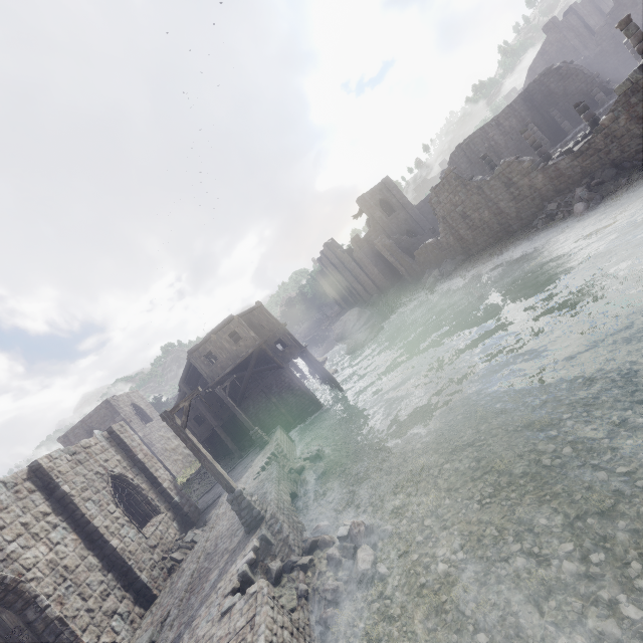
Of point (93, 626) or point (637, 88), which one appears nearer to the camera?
point (93, 626)

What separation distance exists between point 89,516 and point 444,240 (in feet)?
106

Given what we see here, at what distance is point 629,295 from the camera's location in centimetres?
1040

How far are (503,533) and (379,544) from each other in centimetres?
336

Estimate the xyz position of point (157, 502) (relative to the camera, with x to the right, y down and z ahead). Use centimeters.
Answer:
(-809, 893, 1583)

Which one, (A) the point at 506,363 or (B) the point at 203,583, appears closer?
(B) the point at 203,583

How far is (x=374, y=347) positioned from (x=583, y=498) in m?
27.1

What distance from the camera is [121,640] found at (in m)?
9.91

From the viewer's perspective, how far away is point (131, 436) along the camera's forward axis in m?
17.3

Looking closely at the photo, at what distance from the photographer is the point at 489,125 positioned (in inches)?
1352

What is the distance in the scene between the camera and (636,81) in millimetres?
14695

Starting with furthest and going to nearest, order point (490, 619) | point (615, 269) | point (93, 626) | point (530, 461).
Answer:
1. point (615, 269)
2. point (93, 626)
3. point (530, 461)
4. point (490, 619)

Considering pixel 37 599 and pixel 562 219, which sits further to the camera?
pixel 562 219

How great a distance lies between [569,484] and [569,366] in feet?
14.5

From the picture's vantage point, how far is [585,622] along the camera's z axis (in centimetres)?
455

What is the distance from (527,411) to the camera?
9.01 metres

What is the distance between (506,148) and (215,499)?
136 feet

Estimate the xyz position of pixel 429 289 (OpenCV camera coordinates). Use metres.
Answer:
(11.27, -3.30, 33.56)

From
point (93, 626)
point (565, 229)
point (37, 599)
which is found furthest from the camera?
point (565, 229)

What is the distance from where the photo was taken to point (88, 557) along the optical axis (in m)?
11.0

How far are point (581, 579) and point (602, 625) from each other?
0.69 metres

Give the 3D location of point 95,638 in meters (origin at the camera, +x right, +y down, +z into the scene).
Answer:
(-6.58, 9.25, 9.38)

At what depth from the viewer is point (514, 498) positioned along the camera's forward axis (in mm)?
7051
